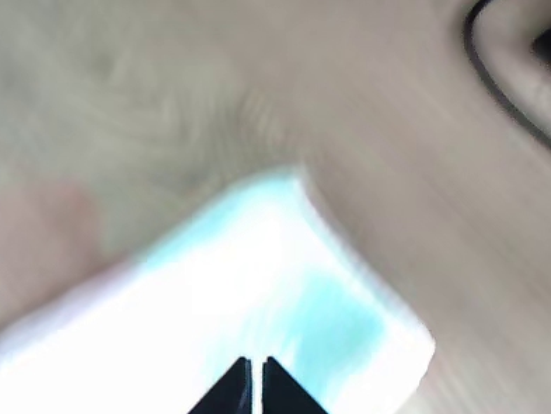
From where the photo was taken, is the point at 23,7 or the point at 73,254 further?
the point at 23,7

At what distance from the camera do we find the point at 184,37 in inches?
13.62

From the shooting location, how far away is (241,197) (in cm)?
29.3

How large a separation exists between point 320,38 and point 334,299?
14.3 centimetres

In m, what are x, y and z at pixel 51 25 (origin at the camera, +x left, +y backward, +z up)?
(0.127, -0.360, 0.102)

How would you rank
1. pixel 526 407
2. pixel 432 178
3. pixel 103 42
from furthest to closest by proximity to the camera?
pixel 103 42 > pixel 432 178 > pixel 526 407

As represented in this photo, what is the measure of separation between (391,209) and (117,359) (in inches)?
5.52

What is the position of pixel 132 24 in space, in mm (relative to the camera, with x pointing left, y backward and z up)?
(79, -354, 100)

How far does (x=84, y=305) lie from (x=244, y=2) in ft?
0.599

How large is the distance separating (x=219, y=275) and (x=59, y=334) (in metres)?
0.079

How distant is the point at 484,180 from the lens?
0.957 feet

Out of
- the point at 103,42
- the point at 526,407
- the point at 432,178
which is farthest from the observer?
the point at 103,42

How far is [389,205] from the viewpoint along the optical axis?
0.292 metres

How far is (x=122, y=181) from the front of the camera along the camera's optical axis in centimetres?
31.3

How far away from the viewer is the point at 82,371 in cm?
27.4

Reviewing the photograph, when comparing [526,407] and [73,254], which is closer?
[526,407]

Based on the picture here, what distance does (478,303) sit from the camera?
0.268 metres

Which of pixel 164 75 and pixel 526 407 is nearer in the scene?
pixel 526 407

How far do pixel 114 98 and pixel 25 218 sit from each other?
7.7cm

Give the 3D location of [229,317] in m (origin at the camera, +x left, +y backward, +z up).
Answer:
(0.020, -0.271, -0.048)

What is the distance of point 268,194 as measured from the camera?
0.288 meters

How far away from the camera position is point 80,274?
0.295 meters

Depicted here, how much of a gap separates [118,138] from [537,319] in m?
0.213
